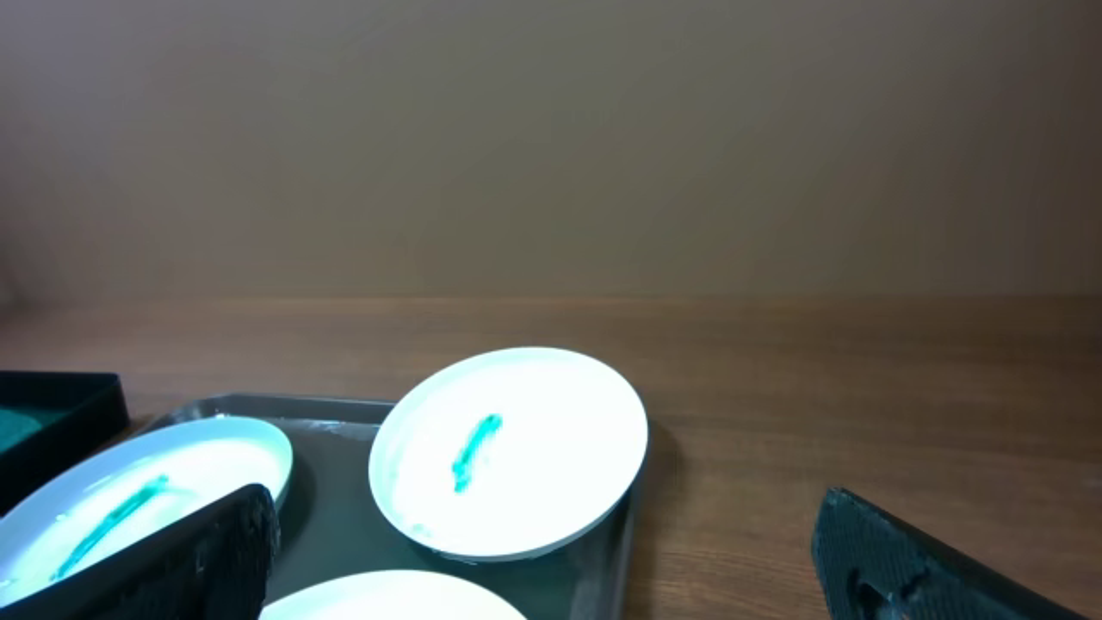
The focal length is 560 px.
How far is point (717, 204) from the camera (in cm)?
56.0
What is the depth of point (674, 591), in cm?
28.7
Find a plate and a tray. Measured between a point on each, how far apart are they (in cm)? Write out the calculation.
Plate: pixel (510, 446), depth ≈ 38.5 cm
Tray: pixel (560, 586), depth ≈ 29.5 cm
Gap in the image plane ≈ 6.1 cm
Depth gap = 38.5 − 29.5 = 9.0 cm
Straight-line distance = √(gap in the image plane² + depth gap²) = √(6.1² + 9.0²) = 10.9 cm
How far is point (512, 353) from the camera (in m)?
0.442
